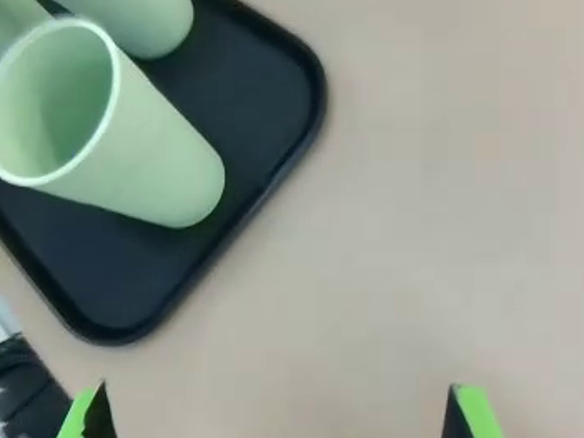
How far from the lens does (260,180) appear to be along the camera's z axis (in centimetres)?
40.4

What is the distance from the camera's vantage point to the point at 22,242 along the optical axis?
44.9 centimetres

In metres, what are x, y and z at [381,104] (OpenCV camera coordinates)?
(0.061, -0.077, 0.397)

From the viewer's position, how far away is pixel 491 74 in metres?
0.381

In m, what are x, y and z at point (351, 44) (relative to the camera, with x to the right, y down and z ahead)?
(0.043, -0.123, 0.412)

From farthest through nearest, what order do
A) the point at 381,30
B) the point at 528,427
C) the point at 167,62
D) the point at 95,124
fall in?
the point at 167,62, the point at 381,30, the point at 95,124, the point at 528,427

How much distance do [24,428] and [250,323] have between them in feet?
1.117

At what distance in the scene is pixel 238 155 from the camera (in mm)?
413

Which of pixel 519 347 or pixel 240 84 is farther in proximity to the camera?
pixel 240 84

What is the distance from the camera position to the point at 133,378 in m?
0.400

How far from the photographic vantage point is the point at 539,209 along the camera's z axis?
35.5 centimetres

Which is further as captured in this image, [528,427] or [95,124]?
[95,124]

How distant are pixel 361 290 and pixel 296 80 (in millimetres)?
153

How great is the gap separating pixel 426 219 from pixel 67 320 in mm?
260

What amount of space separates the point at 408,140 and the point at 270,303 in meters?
0.139

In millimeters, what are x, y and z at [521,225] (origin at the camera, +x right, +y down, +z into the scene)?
(143, 4, 356)

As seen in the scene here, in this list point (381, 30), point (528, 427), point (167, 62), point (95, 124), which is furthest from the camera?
point (167, 62)

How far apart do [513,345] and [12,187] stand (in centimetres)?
40.2

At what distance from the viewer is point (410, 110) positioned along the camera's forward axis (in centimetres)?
39.1

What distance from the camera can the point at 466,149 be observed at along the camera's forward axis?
375 mm

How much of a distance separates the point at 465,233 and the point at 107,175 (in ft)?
0.707

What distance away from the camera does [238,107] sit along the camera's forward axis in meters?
0.422

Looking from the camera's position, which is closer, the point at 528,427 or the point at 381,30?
the point at 528,427
